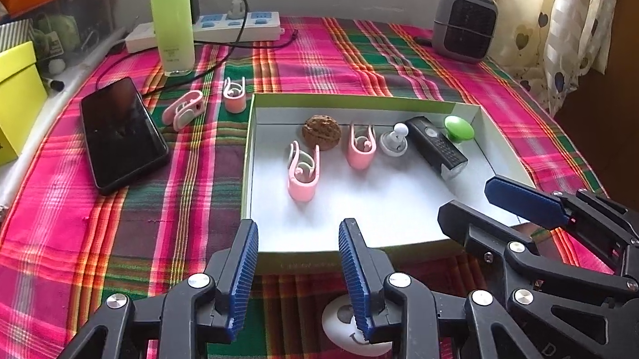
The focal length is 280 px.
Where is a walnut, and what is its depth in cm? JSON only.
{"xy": [321, 131], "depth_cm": 22.2}
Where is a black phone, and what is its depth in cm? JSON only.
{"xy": [123, 133], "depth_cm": 22.8}
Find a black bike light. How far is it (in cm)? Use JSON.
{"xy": [437, 147], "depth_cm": 22.1}
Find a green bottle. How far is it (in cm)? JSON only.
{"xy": [173, 19], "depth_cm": 27.1}
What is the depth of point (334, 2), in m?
0.548
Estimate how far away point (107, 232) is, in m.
0.170
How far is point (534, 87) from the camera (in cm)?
54.9
